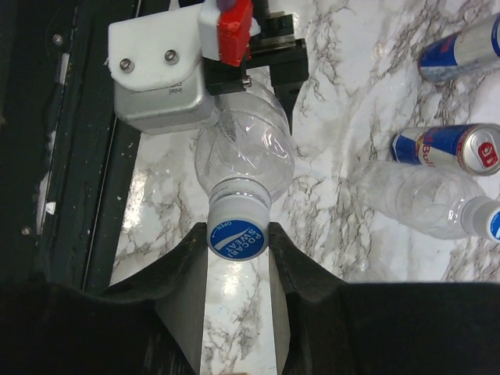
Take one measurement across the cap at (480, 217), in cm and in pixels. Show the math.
True size ≈ 3.0 cm
Edge pixels: (480, 197), (480, 236)
Size in the image = 236 − 197 = 39 px
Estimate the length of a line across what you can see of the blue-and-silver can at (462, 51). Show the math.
True size ≈ 4.6 cm
Edge pixels: (457, 33), (468, 73)
Size in the image = √((468 − 457)² + (73 − 33)²) = 41 px
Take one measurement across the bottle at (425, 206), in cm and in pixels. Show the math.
True size ≈ 6.1 cm
Edge pixels: (422, 232), (430, 168)
Size in the image = √((430 − 422)² + (232 − 168)²) = 64 px
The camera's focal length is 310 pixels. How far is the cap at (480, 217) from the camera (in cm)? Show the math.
Depth = focal length × true size ÷ size in the image = 310 × 3.0 ÷ 39 = 23.8 cm
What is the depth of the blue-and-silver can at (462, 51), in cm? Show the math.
Depth = focal length × true size ÷ size in the image = 310 × 4.6 ÷ 41 = 34.8 cm
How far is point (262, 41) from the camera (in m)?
0.166
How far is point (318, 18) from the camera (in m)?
0.385
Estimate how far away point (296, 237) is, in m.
0.430
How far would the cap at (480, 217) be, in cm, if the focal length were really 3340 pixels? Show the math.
Depth = focal length × true size ÷ size in the image = 3340 × 3.0 ÷ 39 = 256.9 cm
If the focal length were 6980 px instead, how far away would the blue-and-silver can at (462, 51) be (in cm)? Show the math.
Depth = focal length × true size ÷ size in the image = 6980 × 4.6 ÷ 41 = 783.1 cm
